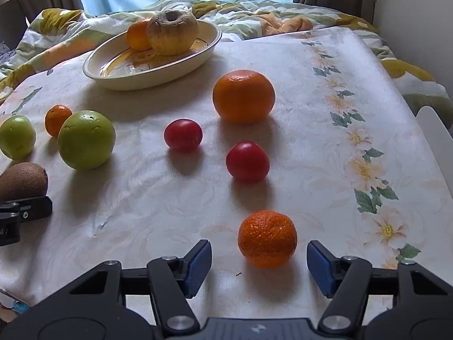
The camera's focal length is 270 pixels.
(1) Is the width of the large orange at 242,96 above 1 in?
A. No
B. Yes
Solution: B
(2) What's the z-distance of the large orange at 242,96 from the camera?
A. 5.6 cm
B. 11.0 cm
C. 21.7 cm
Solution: C
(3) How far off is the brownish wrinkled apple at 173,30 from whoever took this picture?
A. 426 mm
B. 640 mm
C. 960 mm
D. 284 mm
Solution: D
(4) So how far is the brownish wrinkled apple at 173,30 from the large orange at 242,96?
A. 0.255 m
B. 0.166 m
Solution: B
